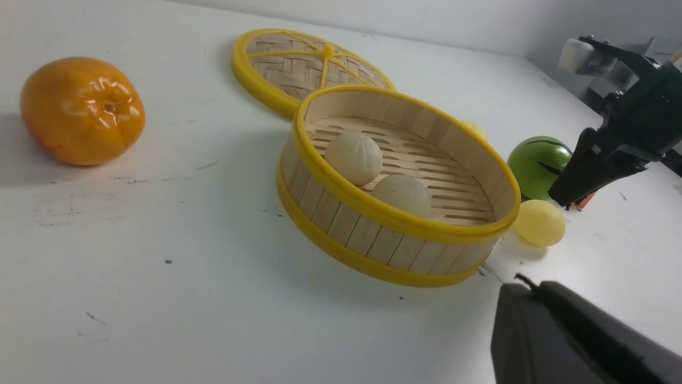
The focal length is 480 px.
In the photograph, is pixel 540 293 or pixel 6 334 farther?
pixel 6 334

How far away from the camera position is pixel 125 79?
0.368 metres

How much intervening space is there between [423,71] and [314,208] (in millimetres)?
506

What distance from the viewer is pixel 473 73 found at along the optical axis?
0.900 meters

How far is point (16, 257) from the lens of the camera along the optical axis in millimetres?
298

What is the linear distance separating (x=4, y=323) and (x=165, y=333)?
0.279 feet

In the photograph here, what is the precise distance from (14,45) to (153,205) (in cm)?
24.9

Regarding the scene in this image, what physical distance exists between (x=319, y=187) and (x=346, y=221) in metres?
0.034

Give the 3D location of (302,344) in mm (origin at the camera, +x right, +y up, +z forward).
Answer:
(-28, -97, 321)

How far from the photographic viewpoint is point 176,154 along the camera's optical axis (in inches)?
16.72

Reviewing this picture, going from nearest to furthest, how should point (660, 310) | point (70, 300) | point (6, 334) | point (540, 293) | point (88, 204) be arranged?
point (540, 293) < point (6, 334) < point (70, 300) < point (88, 204) < point (660, 310)

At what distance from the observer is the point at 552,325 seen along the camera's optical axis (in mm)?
96

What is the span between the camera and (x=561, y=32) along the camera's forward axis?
108.4 cm

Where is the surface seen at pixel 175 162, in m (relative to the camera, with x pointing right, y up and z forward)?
(-0.146, 0.031, 0.417)

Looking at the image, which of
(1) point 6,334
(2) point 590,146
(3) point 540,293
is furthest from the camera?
(2) point 590,146

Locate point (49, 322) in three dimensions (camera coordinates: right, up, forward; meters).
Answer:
(-0.167, -0.071, 0.275)

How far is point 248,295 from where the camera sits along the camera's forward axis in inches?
13.26

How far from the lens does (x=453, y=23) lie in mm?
935

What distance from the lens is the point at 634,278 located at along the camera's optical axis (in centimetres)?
53.5

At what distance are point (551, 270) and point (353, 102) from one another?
0.878 feet

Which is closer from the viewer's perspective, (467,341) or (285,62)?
(467,341)

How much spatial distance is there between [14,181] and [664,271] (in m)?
0.661

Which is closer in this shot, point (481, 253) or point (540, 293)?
point (540, 293)
